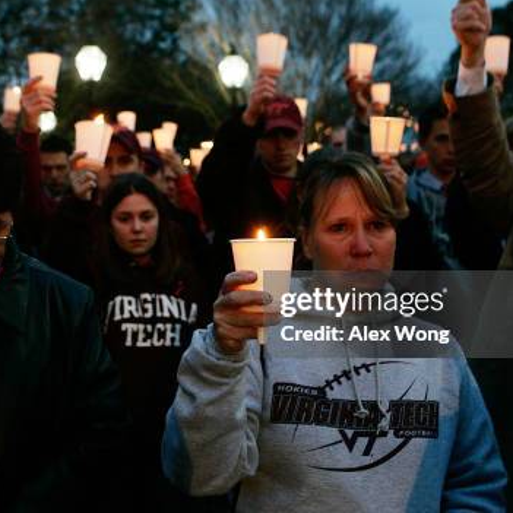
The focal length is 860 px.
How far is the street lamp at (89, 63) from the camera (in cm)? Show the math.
Edges: (91, 45), (91, 81)
True size ~ 31.1 cm
Size in pixels = 81 - 45 = 36 px
Depth = focal length * true size / size in pixels = 860 * 31.1 / 36 = 742.9 cm
